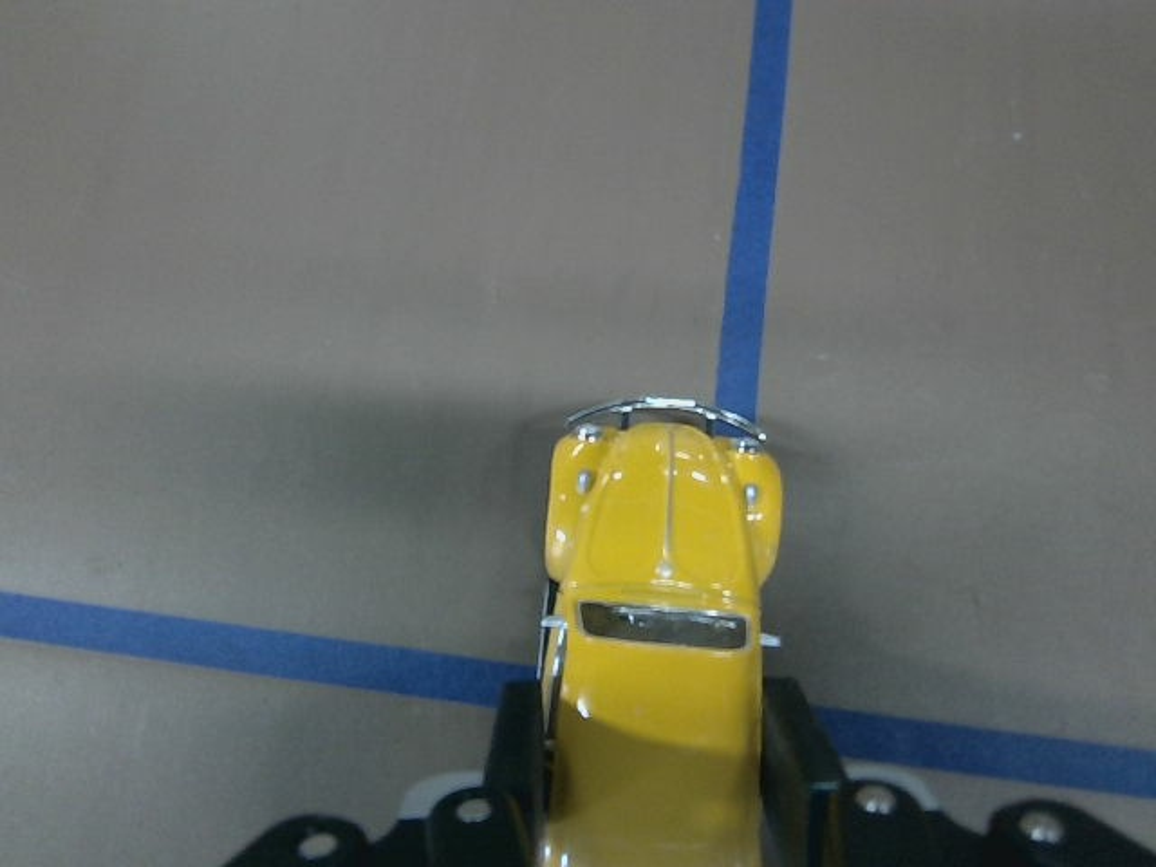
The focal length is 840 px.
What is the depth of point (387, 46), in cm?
23.3
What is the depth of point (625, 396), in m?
0.207
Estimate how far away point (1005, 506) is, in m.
0.199
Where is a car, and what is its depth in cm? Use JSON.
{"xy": [663, 578], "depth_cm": 14.8}
